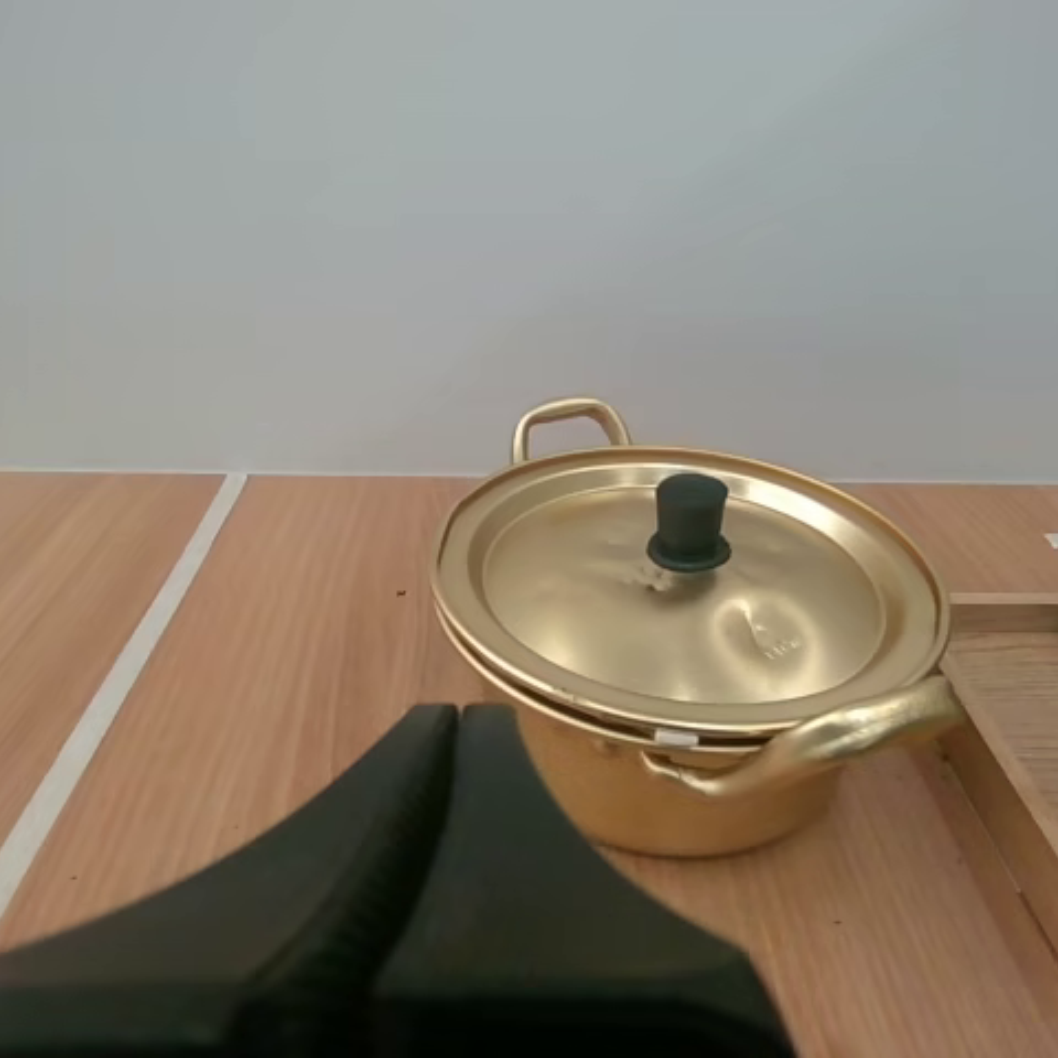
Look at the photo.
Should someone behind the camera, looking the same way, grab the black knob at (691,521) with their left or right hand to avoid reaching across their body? Right.
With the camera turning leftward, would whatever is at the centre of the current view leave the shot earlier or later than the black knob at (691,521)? Later.
